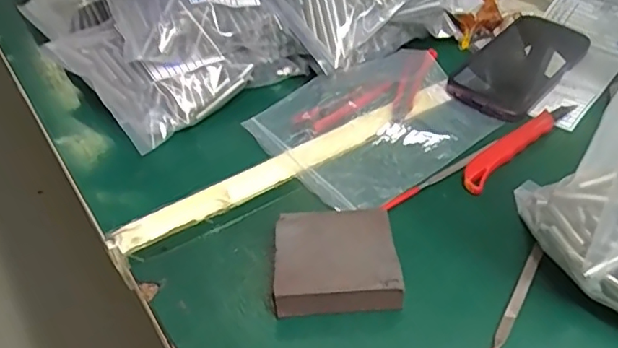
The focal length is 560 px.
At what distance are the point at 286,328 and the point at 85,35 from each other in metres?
0.378

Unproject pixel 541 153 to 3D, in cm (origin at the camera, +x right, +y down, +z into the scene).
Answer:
(19.9, -1.8, 48.3)

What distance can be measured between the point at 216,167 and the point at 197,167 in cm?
2.2

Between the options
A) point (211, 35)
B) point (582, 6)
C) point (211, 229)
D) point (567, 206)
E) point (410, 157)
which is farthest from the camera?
point (582, 6)

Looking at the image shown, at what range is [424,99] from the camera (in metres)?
0.535

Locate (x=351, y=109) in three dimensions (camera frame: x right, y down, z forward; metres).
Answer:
(0.039, -0.059, 0.515)

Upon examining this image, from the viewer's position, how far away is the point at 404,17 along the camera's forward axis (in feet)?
1.856

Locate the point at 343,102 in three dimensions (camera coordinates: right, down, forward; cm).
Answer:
(3.2, -6.6, 51.8)

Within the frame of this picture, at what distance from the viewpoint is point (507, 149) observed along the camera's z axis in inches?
18.44

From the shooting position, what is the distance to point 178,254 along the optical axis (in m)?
0.402

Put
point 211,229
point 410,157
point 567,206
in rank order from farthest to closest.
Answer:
point 410,157 > point 211,229 > point 567,206

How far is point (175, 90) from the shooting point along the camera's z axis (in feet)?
1.665

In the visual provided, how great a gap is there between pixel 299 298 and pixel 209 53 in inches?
10.57

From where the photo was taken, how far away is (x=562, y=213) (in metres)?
0.369

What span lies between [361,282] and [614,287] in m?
0.152

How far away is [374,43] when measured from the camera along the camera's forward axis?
1.885 ft

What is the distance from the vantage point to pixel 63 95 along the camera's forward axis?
59.3 centimetres

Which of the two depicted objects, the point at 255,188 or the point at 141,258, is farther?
the point at 255,188

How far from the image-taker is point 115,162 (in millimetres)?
518

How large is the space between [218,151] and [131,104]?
96 mm

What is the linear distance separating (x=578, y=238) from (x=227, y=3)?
0.363 metres

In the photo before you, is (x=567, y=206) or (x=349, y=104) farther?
(x=349, y=104)
